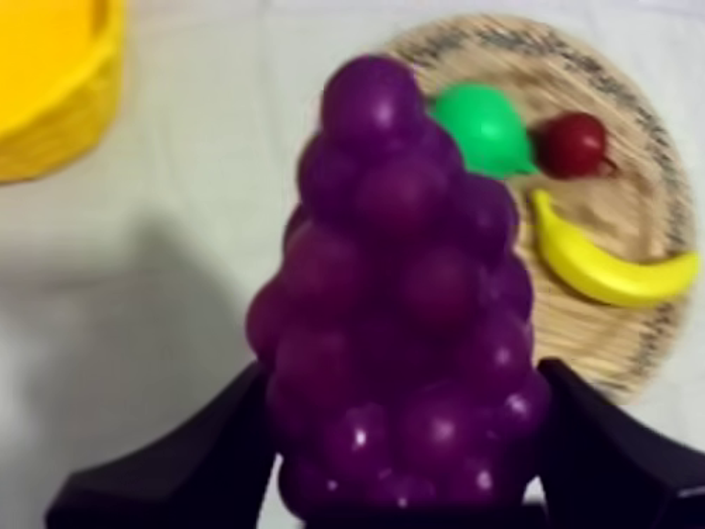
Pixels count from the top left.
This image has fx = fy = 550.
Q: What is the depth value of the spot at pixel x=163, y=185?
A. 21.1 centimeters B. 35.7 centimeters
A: B.
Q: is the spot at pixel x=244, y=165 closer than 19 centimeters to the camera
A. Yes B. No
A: B.
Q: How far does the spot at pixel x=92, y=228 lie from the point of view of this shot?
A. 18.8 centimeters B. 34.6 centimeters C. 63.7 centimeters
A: B.
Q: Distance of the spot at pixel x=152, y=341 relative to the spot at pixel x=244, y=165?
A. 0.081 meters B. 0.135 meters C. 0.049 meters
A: B.
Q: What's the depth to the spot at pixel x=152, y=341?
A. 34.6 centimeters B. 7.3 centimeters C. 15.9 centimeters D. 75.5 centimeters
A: A.
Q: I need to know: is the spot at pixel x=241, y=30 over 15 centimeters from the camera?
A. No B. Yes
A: B.
